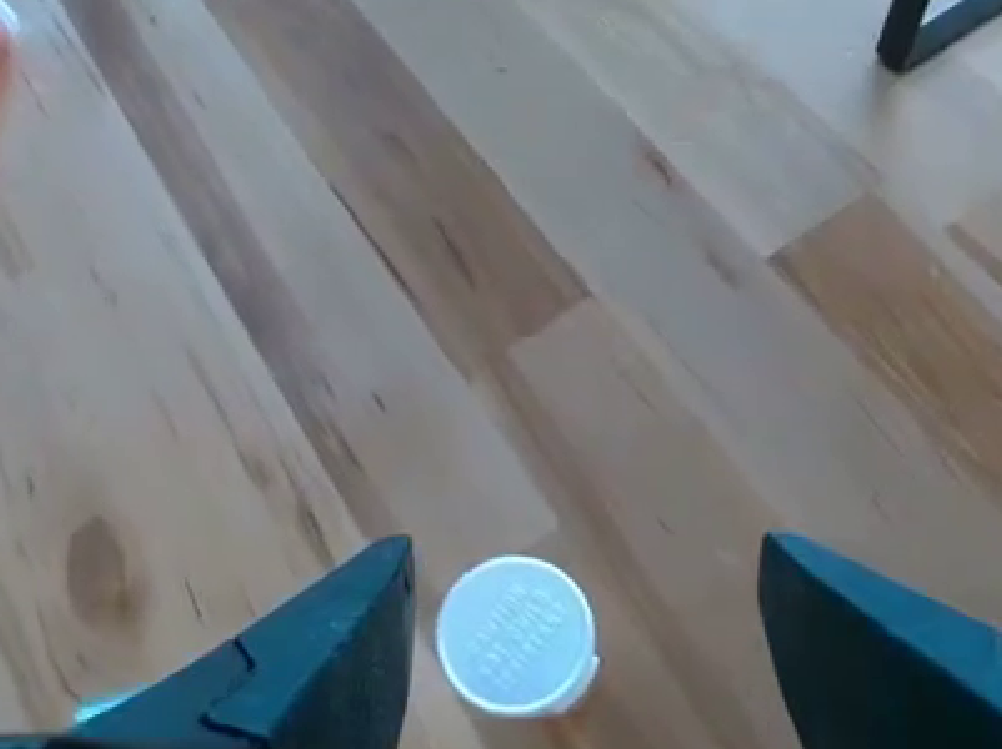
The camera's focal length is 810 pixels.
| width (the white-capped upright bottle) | 2.7 centimetres |
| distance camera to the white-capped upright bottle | 13.4 centimetres |
